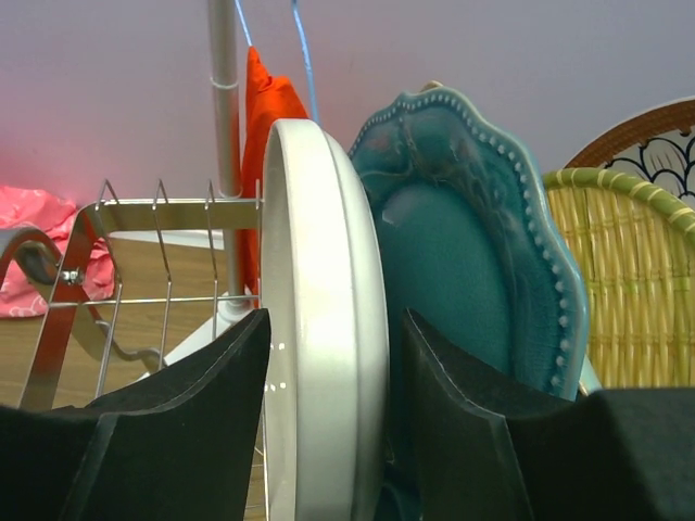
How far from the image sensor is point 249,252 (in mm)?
512

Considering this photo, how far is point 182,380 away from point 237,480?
0.040m

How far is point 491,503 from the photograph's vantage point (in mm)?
60

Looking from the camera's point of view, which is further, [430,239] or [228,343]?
[430,239]

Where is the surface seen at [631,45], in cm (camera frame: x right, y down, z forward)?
(32.1, -24.8, 48.1)

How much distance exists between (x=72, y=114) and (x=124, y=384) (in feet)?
1.203

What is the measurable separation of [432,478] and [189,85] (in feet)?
1.826

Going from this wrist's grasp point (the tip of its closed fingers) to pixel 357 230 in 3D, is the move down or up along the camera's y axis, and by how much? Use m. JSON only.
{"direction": "up", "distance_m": 0.028}

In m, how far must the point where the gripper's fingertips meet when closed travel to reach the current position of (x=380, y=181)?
0.071

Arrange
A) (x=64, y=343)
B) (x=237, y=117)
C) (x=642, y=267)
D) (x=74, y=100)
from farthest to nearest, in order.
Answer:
(x=74, y=100)
(x=237, y=117)
(x=64, y=343)
(x=642, y=267)

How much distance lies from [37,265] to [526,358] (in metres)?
0.244

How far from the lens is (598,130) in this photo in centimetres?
56.8

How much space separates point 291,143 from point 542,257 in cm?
8.0

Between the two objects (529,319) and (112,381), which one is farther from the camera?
(112,381)

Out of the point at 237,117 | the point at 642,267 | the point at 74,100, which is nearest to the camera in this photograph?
the point at 642,267

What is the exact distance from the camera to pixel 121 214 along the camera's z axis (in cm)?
26.6

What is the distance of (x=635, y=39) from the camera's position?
476 millimetres

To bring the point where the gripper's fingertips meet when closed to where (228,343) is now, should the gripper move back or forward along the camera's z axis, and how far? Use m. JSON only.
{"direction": "back", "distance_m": 0.039}

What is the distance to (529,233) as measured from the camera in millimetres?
102

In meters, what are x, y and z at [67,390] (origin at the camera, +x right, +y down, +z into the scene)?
(-0.364, 0.164, 0.542)

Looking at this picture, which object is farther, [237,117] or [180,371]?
[237,117]

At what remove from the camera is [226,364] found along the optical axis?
0.100 meters

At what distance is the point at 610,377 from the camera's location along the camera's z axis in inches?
7.79

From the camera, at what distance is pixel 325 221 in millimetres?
110

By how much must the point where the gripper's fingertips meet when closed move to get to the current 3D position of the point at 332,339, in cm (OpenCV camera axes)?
(0.2, -0.2, -4.9)

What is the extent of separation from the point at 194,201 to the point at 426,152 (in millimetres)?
179

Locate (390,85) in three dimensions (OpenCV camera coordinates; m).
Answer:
(0.049, -0.219, 0.525)
